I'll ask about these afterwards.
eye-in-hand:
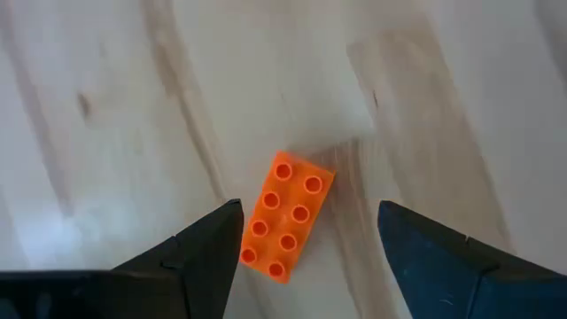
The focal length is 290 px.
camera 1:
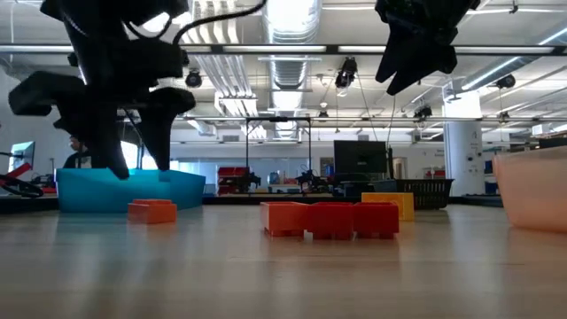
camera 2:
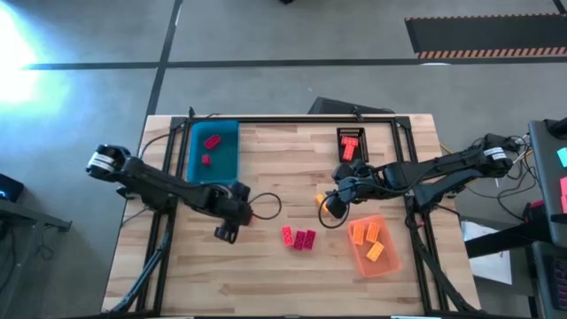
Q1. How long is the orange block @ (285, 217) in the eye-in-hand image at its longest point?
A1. About 6.2 cm.

